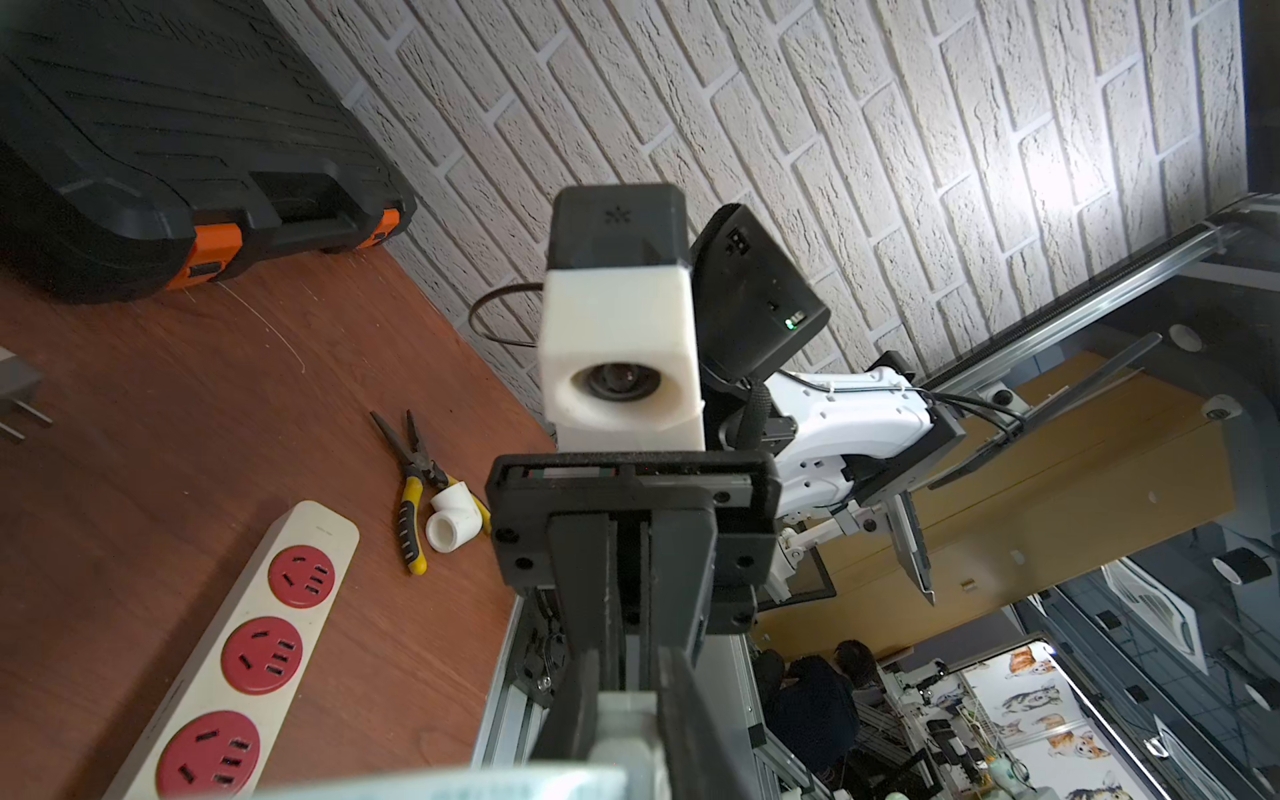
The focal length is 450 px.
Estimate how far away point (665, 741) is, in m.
0.064
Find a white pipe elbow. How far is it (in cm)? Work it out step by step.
Location: (455, 523)
Endpoints: (440, 491), (466, 542)
Size in pixels = sqrt((466 - 440)**2 + (542 - 491)**2) = 57 px
Actual size ~ 4.8 cm
Depth = focal length * actual size / size in pixels = 450 * 4.8 / 57 = 37.9 cm
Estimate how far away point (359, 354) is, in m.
0.425
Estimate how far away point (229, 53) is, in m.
0.372
